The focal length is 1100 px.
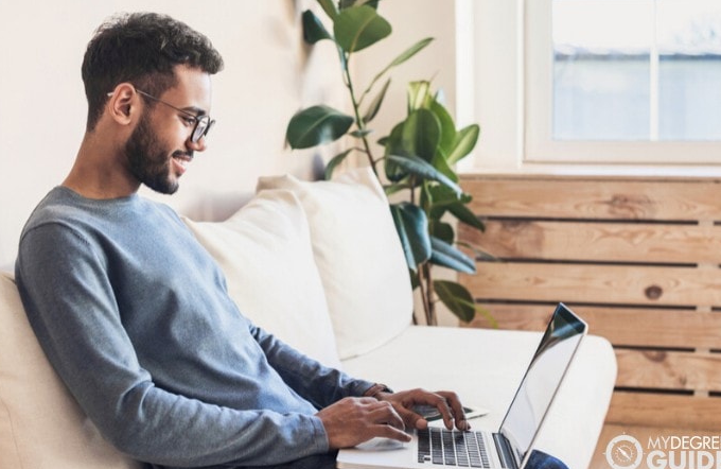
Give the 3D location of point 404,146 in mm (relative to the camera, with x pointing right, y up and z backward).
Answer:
(118, 234, -2933)

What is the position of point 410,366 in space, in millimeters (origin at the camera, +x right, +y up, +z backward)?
(110, -290, -2408)

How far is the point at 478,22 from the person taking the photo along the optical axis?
3.47 meters

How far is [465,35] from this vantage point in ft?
11.0

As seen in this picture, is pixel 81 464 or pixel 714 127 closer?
pixel 81 464

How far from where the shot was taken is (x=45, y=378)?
1390mm

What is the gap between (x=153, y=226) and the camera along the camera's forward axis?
61.7 inches

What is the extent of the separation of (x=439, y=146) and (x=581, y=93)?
757mm

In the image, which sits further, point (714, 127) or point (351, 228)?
point (714, 127)

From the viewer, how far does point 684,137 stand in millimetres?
3498

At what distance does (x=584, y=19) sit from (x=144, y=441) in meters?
2.53

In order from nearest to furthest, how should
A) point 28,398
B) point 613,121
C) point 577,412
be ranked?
point 28,398, point 577,412, point 613,121

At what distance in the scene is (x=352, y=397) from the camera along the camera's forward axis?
165cm

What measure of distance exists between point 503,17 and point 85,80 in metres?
2.13

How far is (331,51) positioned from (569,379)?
1.34 metres

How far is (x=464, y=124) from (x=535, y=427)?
198 cm

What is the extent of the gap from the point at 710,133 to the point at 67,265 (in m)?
2.60

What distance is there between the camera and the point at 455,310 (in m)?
3.16

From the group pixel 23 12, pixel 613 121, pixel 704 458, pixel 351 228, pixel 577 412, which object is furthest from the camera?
pixel 613 121

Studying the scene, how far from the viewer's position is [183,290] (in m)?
1.54

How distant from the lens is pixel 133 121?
151cm

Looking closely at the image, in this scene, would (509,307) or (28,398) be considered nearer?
(28,398)

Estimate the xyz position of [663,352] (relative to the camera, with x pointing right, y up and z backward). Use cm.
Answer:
(88, -34, -319)
